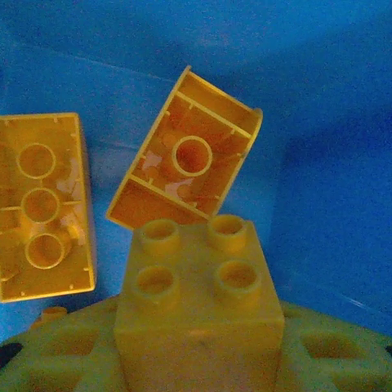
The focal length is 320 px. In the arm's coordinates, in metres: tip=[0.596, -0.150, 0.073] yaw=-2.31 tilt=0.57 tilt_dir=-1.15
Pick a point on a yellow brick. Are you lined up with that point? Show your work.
Yellow brick: at (199, 310)
Where the gripper would land: (201, 312)
Offset right in the picture ≈ -0.008 m
Offset up in the picture ≈ 0.010 m
Picture right, in the arm's axes = (cos(yaw), sin(yaw)) = (cos(-2.31), sin(-2.31)) = (-0.674, -0.739)
Picture up, in the arm's axes = (-sin(yaw), cos(yaw)) = (0.739, -0.674)
Move = offset right × picture right + offset up × picture up = -0.008 × (-0.674, -0.739) + 0.010 × (0.739, -0.674) = (0.013, -0.001) m
New position = tip + move = (0.596, -0.150) + (0.013, -0.001) = (0.609, -0.151) m
Length of the move = √(0.013² + (-0.001)²) = 0.013 m
Lined up (within 0.02 m)? 0.013 < 0.02, so yes
